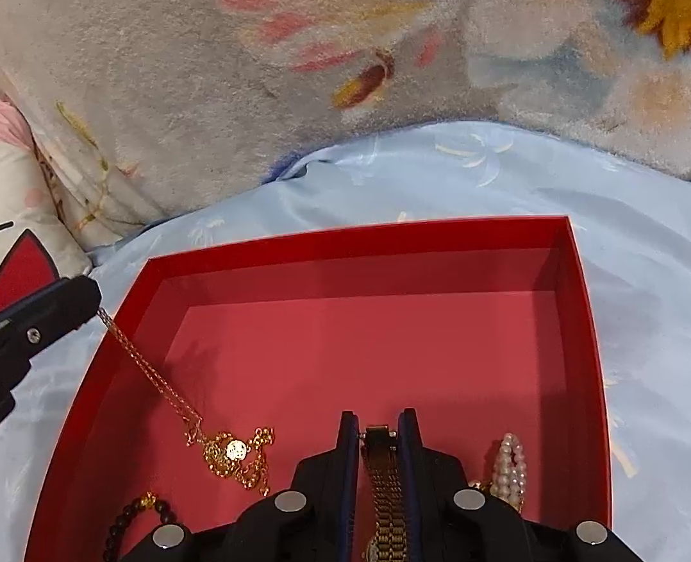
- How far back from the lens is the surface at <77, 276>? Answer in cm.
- Approx. 13.4 centimeters
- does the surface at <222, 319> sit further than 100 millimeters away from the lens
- Yes
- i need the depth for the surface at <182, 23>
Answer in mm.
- Approx. 219 millimeters
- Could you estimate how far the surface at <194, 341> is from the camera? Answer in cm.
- Approx. 24.2 centimeters
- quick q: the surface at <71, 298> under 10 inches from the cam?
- Yes
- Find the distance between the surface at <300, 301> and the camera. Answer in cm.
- Approx. 23.3 centimeters
